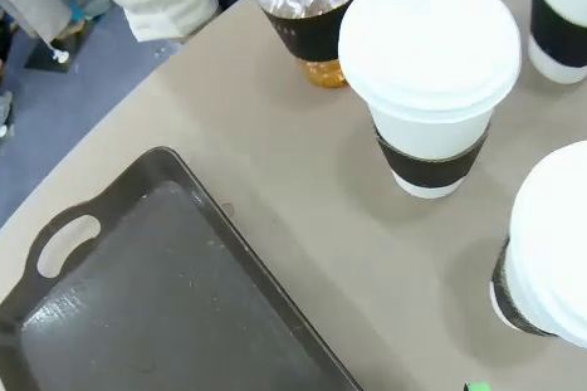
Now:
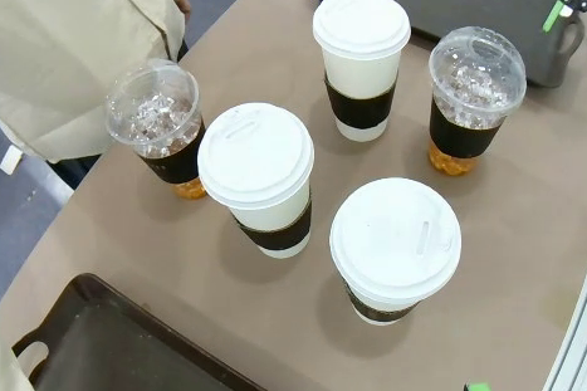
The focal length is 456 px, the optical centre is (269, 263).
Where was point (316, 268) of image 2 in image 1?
[460, 224]
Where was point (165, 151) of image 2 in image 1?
[299, 11]
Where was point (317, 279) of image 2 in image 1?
[457, 240]
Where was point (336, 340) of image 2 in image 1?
[453, 327]
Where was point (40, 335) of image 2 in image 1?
[95, 208]
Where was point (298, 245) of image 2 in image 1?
[446, 188]
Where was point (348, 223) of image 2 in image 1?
[549, 191]
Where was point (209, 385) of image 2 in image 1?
[275, 331]
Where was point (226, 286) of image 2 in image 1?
[337, 210]
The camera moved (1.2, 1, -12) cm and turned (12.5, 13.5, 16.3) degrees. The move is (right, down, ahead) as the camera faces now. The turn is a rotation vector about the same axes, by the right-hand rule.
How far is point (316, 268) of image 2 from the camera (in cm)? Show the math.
Match in image 1: (460, 224)
Lens distortion: too large to triangulate
Depth by eye: about 47.1 cm
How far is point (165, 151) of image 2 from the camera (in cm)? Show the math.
Match in image 1: (299, 11)
Lens distortion: too large to triangulate
Depth by eye: about 41.1 cm
